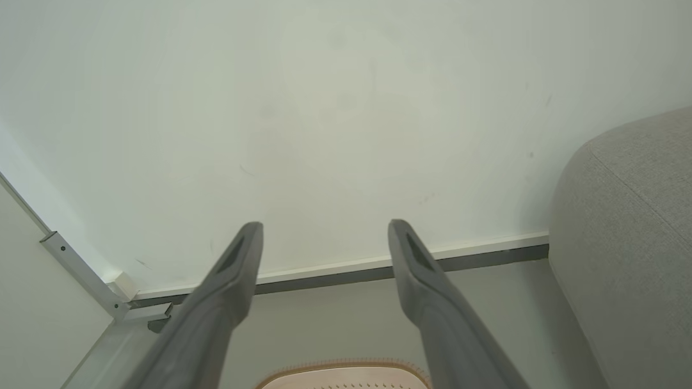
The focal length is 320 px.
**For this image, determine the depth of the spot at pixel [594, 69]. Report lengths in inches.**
19.1 in

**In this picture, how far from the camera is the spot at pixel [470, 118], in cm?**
54.5 cm

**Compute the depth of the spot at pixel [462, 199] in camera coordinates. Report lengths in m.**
0.618 m

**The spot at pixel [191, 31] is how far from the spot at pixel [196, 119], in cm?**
15.4 cm

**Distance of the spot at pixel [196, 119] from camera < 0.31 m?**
no

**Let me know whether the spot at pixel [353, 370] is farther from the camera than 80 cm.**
no

